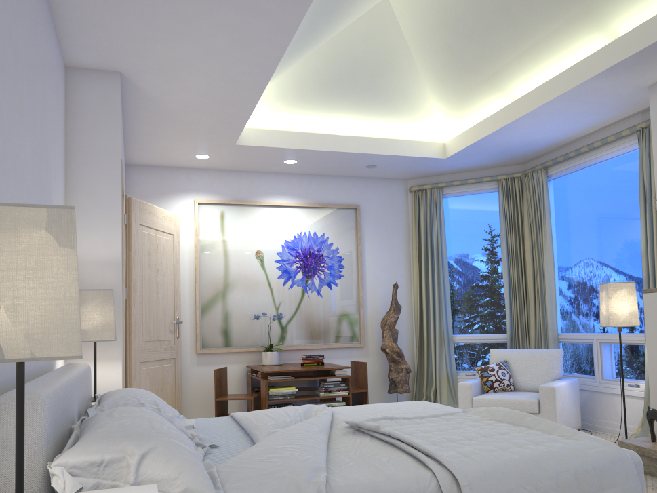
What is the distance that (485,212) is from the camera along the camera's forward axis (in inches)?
244

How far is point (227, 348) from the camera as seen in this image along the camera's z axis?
18.6ft

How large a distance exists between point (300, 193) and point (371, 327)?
155 cm

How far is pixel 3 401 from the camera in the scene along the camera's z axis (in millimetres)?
1401

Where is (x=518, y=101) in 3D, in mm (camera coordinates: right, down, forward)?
(1457, -1110, 4674)

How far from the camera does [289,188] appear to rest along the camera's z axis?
6.10m

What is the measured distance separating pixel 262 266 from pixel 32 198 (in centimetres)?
362

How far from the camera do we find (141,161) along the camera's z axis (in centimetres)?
555

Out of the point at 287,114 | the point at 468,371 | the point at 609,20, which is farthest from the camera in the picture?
the point at 468,371

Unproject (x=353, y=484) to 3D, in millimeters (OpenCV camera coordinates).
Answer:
(71, 674, 1664)

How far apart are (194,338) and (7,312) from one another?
4.71 metres

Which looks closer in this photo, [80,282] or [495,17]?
[80,282]

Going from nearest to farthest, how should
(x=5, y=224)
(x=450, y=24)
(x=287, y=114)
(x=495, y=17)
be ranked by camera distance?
(x=5, y=224) < (x=495, y=17) < (x=450, y=24) < (x=287, y=114)

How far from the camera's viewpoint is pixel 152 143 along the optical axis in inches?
198

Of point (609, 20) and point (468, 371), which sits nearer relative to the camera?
point (609, 20)

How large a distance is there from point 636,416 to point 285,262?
3357 millimetres

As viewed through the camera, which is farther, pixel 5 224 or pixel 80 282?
pixel 80 282

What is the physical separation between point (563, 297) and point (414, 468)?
4215mm

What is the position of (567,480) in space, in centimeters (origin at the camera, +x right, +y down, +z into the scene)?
(74, 72, 181)

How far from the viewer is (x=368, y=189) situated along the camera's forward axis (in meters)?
6.37

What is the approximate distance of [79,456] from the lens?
137cm

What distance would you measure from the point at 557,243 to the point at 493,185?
892 millimetres

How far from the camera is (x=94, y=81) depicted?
3603mm
